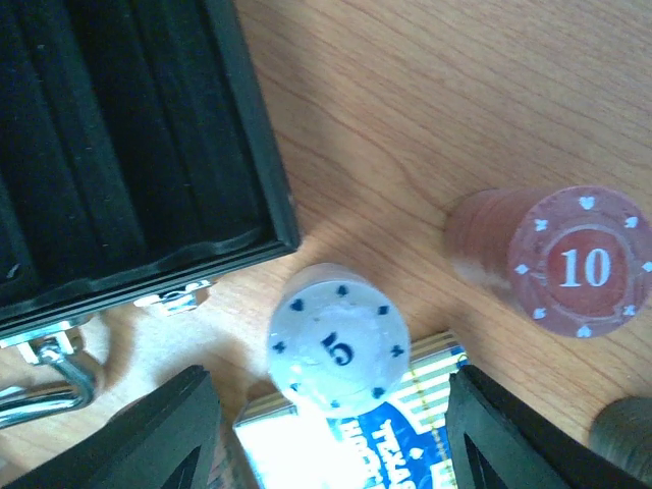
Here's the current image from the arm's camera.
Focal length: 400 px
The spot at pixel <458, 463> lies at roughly 8.7 cm from the camera.
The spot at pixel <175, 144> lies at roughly 15.0 cm from the camera.
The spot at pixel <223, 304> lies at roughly 16.6 cm from the camera.
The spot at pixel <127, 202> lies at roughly 13.9 cm from the camera.
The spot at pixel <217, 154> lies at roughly 14.7 cm from the camera.
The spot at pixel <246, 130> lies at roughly 12.5 cm from the camera.
